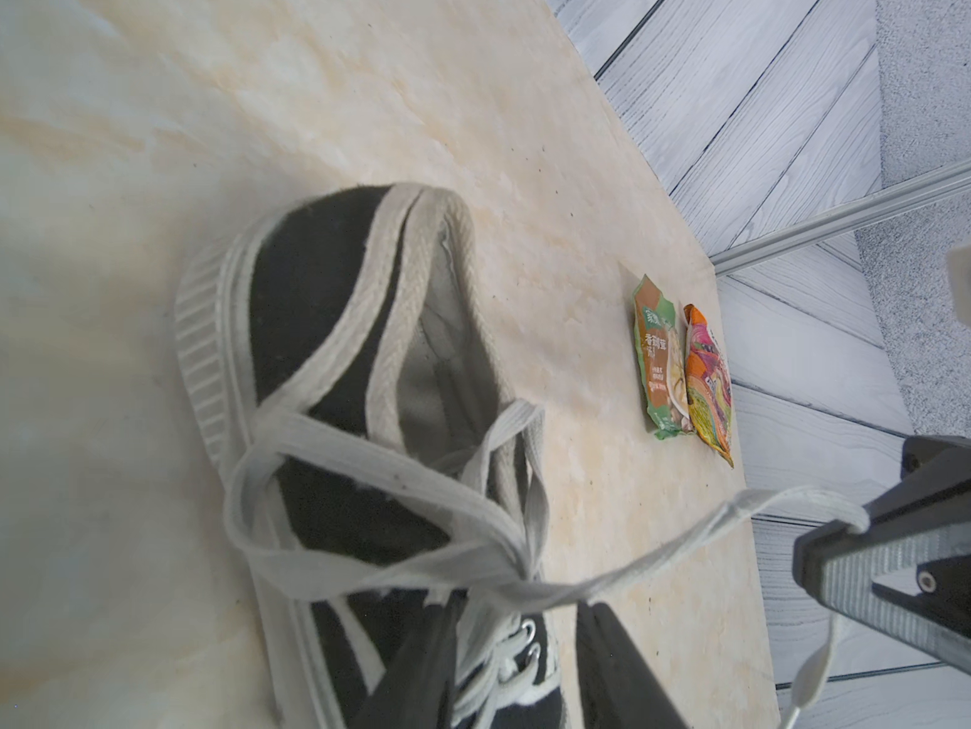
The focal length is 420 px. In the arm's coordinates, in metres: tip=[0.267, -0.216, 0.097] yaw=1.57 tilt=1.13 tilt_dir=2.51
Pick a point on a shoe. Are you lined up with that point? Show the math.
Shoe: at (337, 353)
Where the gripper would land if lowered vertically: (506, 613)
Gap right in the picture ≈ -0.037 m
Gap up in the picture ≈ 0.052 m
Picture right, in the arm's axes = (cos(yaw), sin(yaw)) = (cos(1.57), sin(1.57)) = (0.001, 1.000)
Picture up, in the arm's axes = (-sin(yaw), cos(yaw)) = (-1.000, 0.001)
Move = gap right × picture right + gap up × picture up = -0.037 × (0.001, 1.000) + 0.052 × (-1.000, 0.001) = (-0.052, -0.037) m
Goal = tip + move = (0.267, -0.216) + (-0.052, -0.037) = (0.215, -0.253) m
Distance to move = √((-0.052)² + (-0.037)²) = 0.064 m
Lined up (within 0.02 m)? 0.064 ≥ 0.02, so no
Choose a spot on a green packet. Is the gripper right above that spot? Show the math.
Green packet: at (655, 327)
Where the gripper would land if lowered vertically: (506, 613)
Gap right in the picture ≈ 0.305 m
Gap up in the picture ≈ 0.197 m
Picture right, in the arm's axes = (cos(yaw), sin(yaw)) = (cos(1.57), sin(1.57)) = (0.001, 1.000)
Picture up, in the arm's axes = (-sin(yaw), cos(yaw)) = (-1.000, 0.001)
Move = gap right × picture right + gap up × picture up = 0.305 × (0.001, 1.000) + 0.197 × (-1.000, 0.001) = (-0.197, 0.305) m
Goal = tip + move = (0.267, -0.216) + (-0.197, 0.305) = (0.070, 0.089) m
Distance to move = √((-0.197)² + 0.305²) = 0.363 m
Lined up (within 0.02 m)? 0.363 ≥ 0.02, so no
